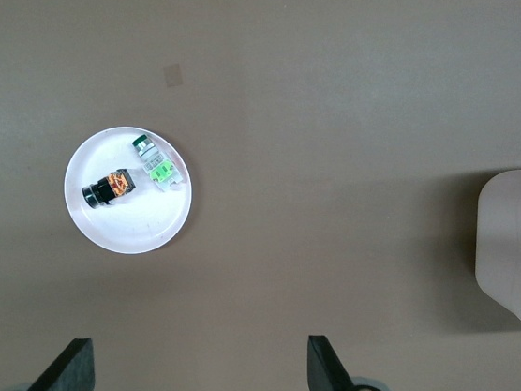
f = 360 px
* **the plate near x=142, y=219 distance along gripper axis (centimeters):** 38.5
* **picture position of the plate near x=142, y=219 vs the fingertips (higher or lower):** higher
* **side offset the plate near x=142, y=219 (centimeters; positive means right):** -11.5
